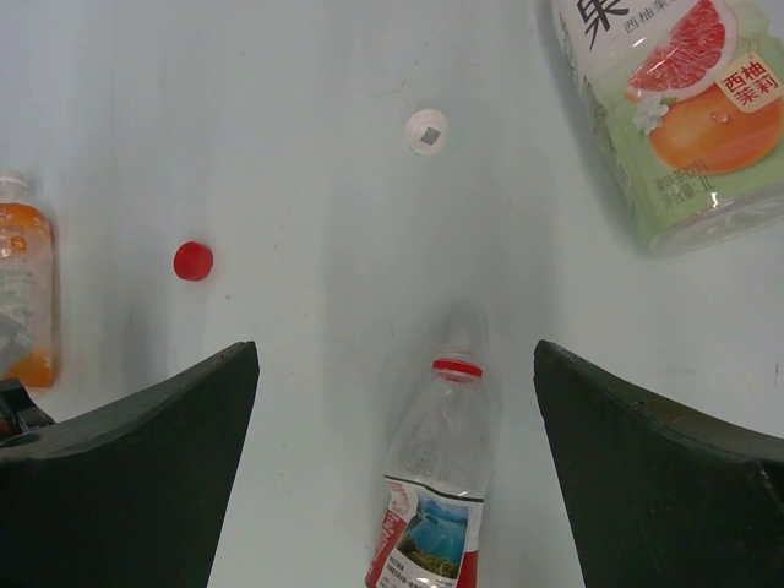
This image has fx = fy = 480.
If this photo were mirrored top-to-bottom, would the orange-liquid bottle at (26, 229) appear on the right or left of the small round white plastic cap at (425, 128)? left
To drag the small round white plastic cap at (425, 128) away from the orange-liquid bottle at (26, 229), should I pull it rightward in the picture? yes
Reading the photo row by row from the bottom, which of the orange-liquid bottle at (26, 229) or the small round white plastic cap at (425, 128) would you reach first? the orange-liquid bottle
